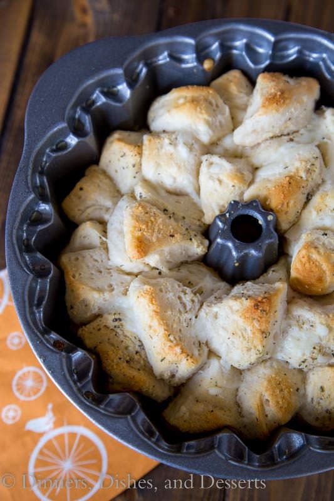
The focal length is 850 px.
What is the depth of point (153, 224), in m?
0.467
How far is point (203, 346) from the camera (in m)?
0.465
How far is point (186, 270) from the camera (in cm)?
48.5
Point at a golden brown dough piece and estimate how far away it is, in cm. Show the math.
Position in the image: (167, 327)
Endpoints: (152, 278), (185, 380)
Apparent span = √((185 − 152)² + (380 − 278)²) = 107 px
Physical span ≈ 5.7 cm
Depth = focal length × physical span / apparent span = 850 × 5.7 / 107 = 45.3 cm
